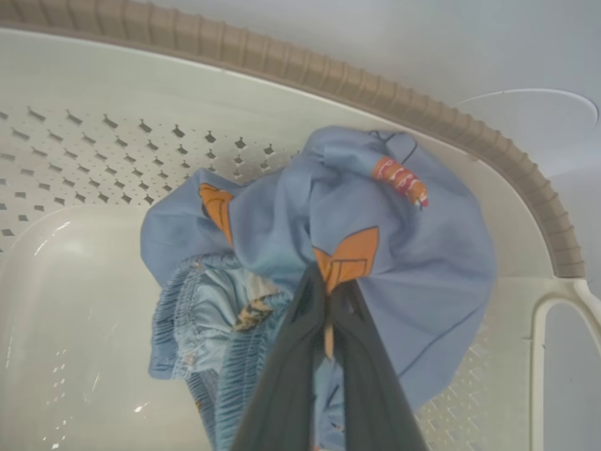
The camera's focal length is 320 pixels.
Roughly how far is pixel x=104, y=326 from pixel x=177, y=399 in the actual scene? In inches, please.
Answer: It comes to 2.6 in.
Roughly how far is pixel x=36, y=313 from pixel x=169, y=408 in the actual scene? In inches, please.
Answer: It comes to 3.8 in.
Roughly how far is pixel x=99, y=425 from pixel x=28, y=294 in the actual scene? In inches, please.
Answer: It comes to 3.5 in.
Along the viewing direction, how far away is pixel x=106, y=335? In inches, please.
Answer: It's 8.1 in away.
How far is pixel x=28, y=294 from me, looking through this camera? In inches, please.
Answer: I'd say 7.7 in.
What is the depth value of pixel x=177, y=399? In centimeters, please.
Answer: Depth: 20.8 cm.
